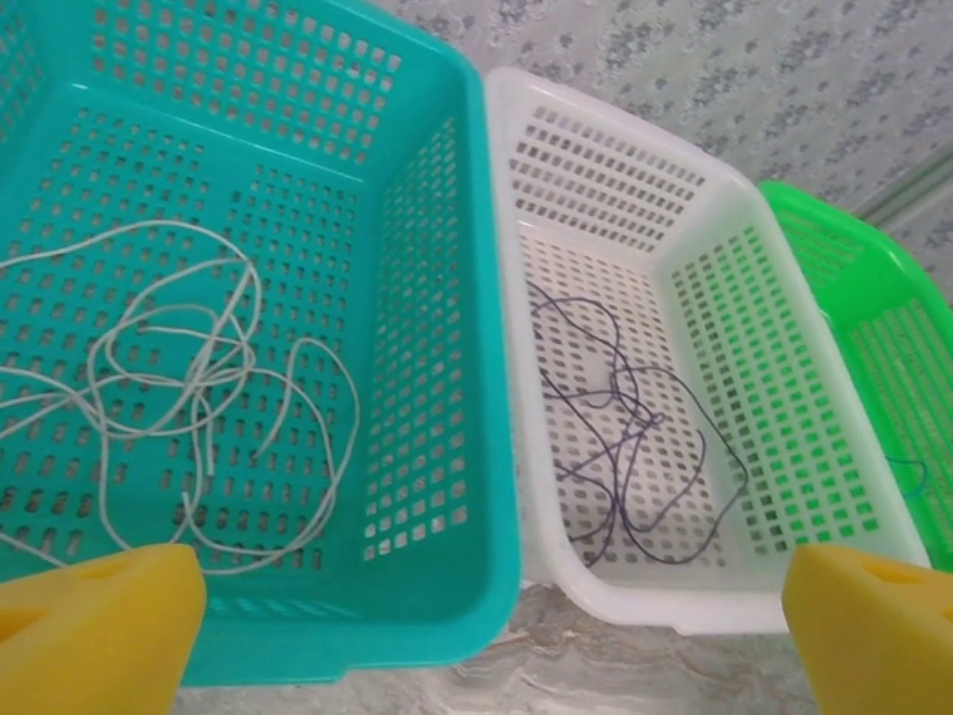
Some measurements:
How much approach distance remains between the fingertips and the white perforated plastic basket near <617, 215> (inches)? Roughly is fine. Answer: Approximately 17 inches
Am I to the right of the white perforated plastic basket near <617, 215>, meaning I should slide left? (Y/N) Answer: N
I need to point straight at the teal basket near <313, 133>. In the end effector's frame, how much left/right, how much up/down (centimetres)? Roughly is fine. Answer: 12 centimetres left, 4 centimetres up
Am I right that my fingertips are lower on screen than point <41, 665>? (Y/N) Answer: N
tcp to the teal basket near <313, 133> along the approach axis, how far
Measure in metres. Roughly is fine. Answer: Approximately 0.34 metres
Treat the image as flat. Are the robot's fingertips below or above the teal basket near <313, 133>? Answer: Below
